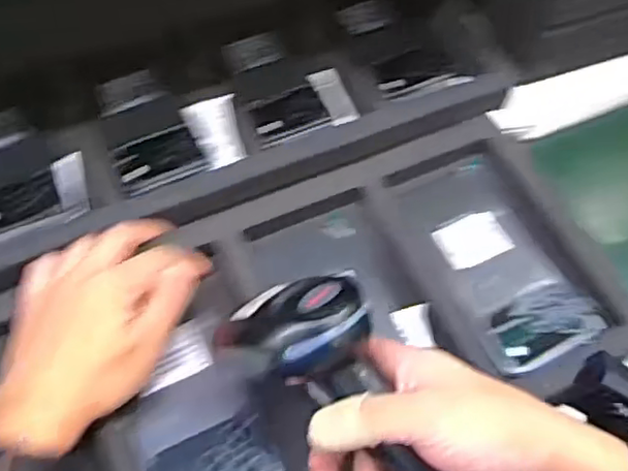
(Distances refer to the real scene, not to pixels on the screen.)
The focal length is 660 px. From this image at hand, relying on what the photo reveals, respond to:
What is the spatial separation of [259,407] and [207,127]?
24.7 cm

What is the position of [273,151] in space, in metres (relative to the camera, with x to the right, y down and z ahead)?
(-0.033, -0.068, 0.545)

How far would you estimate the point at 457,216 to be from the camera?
1.660ft

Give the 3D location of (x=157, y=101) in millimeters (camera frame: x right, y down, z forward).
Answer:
(-131, -112, 566)

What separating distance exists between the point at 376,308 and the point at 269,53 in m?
0.267

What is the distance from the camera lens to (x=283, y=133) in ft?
1.827

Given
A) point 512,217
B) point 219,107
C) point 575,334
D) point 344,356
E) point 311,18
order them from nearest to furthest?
1. point 344,356
2. point 575,334
3. point 512,217
4. point 219,107
5. point 311,18

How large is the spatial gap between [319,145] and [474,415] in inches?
11.87

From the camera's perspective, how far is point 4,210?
0.503 m

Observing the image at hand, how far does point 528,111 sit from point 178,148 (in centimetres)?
38.0

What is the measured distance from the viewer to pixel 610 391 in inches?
13.48

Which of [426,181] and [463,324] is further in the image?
[426,181]

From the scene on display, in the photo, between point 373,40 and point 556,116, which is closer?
point 373,40

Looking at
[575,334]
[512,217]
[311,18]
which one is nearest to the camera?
[575,334]

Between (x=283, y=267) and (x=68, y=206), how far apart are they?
0.179 m

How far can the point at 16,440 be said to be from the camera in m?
0.346

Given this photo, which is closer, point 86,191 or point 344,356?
point 344,356

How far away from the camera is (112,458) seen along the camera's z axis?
402 mm

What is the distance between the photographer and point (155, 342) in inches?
16.06

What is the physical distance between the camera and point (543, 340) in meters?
0.452

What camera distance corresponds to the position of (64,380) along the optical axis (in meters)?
0.374

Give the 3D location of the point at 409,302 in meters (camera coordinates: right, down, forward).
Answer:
(0.069, 0.048, 0.472)
